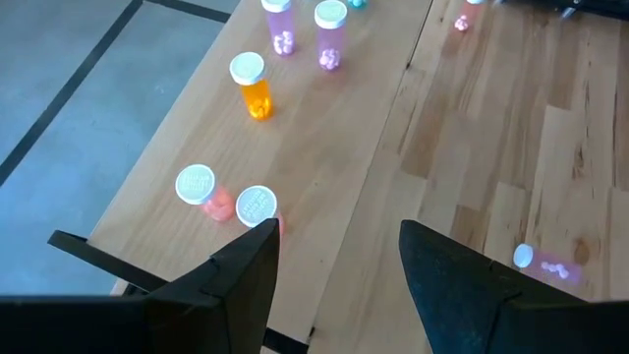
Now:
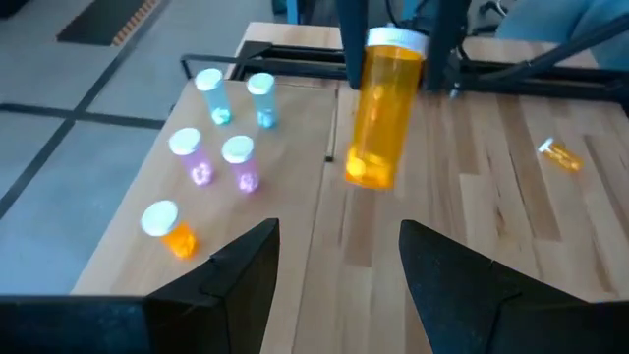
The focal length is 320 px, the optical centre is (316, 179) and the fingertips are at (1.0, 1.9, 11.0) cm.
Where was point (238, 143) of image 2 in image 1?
[332, 6]
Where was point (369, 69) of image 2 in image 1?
out of view
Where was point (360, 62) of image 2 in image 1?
out of view
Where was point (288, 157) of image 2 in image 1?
[373, 42]
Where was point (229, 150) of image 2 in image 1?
[322, 13]
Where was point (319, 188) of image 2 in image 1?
[396, 91]
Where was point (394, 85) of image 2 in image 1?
out of view
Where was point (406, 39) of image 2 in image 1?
out of view
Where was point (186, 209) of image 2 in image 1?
[267, 71]
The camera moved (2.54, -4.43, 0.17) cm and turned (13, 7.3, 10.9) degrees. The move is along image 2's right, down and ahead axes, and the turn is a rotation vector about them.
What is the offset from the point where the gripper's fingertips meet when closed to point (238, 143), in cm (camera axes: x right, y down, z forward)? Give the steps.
In image 1: (332, 6)
Lens distortion: small
Corrected for the turn = (332, 6) rotated by (-13, -7.3, -10.9) degrees = (268, 93)
Disparity in y = 93 - 143 = -50 px
Pixels from centre = 93 - 179 = -86 px
Depth = (focal length * move down - pixels from centre * move ahead) / disparity = (320 * (-4.43) - (-86) * 0.17) / (-50) = (-1417.6 - (-14.62)) / (-50) = -1402.98 / (-50) = 28.1 cm
Right of the camera = (x - centre x) * depth / focal length = (238 - 316) * 28.1 / 320 = -6.8 cm
Down from the camera = (y - centre y) * depth / focal length = (143 - 179) * 28.1 / 320 = -3.2 cm
Offset = (right, down, depth) - fingertips = (-6.8, -3.2, 28.1) - (1.0, 1.9, 11.0) = (-7.8, -5.1, 17.1) cm
Is that point where the fingertips would close? no
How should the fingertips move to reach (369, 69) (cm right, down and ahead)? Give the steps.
In image 1: out of view, so can't triangulate
Depth by eye ~ 12.9 cm
Right of the camera = (x - centre x) * depth / focal length = (369 - 316) * 12.9 / 320 = 2.1 cm
Down from the camera = (y - centre y) * depth / focal length = (69 - 179) * 12.9 / 320 = -4.4 cm
Offset = (right, down, depth) - fingertips = (2.1, -4.4, 12.9) - (1.0, 1.9, 11.0) = (1.1, -6.3, 1.9) cm
Is that point where the fingertips would close? no
